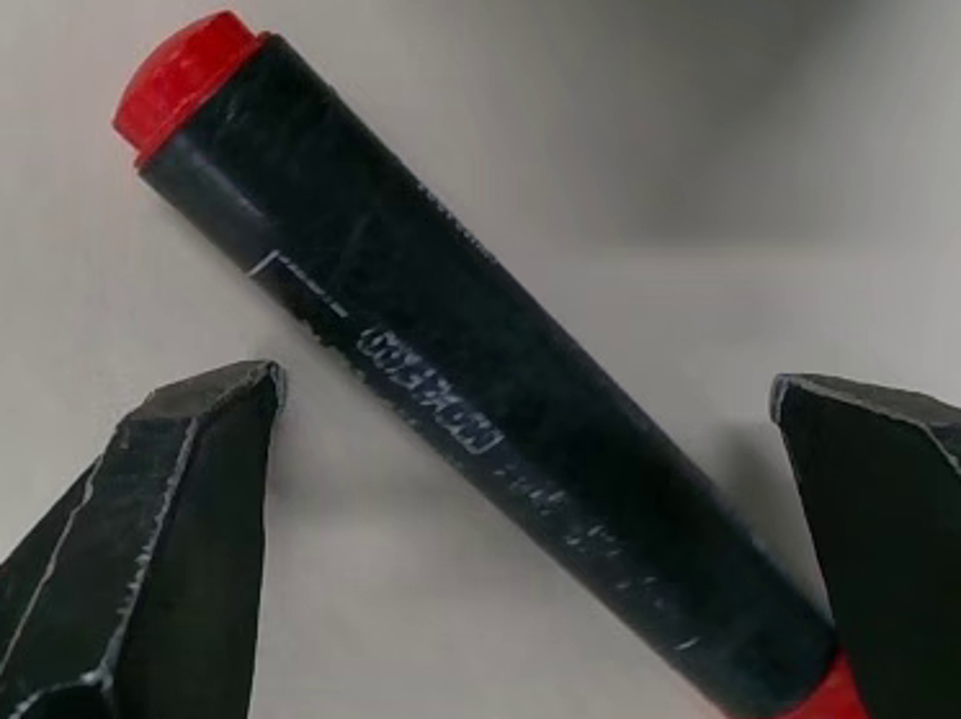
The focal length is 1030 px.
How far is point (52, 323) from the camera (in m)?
0.099
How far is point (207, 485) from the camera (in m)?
0.079
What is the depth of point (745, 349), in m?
0.119
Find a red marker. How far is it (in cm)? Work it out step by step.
Location: (490, 395)
Opposite edges: (491, 499), (606, 374)
Size in the image = sqrt((606 - 491)^2 + (499 - 374)^2) = 170 px
True size ≈ 1.7 cm
Distance from the camera = focal length * true size / size in the image = 1030 * 1.7 / 170 = 10.3 cm
